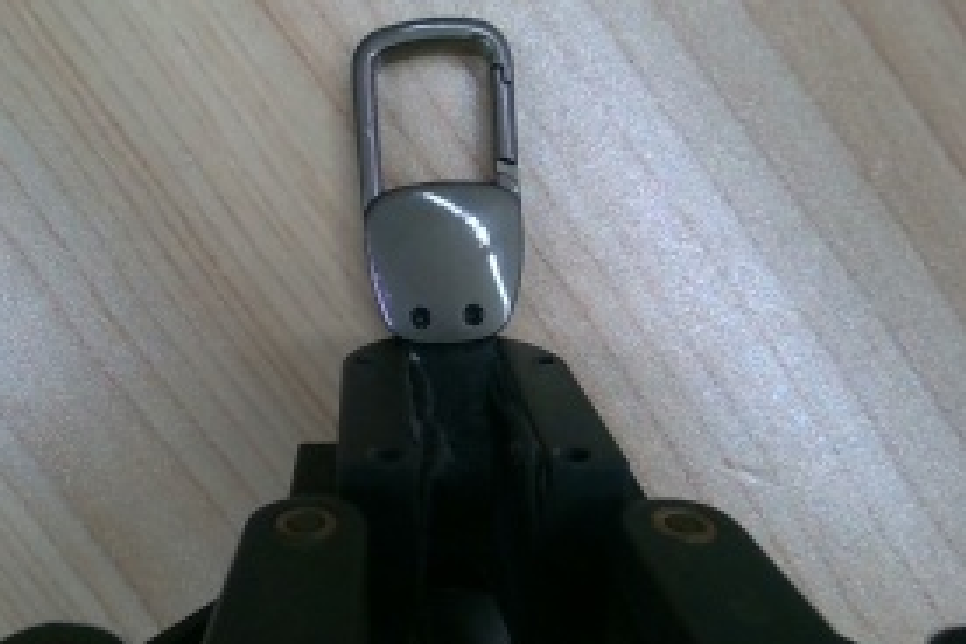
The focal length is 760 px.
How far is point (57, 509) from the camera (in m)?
0.113
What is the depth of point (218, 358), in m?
0.110
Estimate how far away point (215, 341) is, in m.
0.110
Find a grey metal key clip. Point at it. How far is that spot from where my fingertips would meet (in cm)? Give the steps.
Where the fingertips would meet: at (443, 404), depth: about 11.2 cm
Grey metal key clip: at (442, 229), depth: about 8.4 cm
Forward = object depth - fingertip depth = 8.4 - 11.2 = -2.8 cm
Right of the fingertips: about -0.2 cm
Down from the fingertips: about -2.1 cm
Total distance = sqrt(forward^2 + right^2 + down^2) = sqrt((-2.8)^2 + (-0.2)^2 + (-2.1)^2) = 3.5 cm
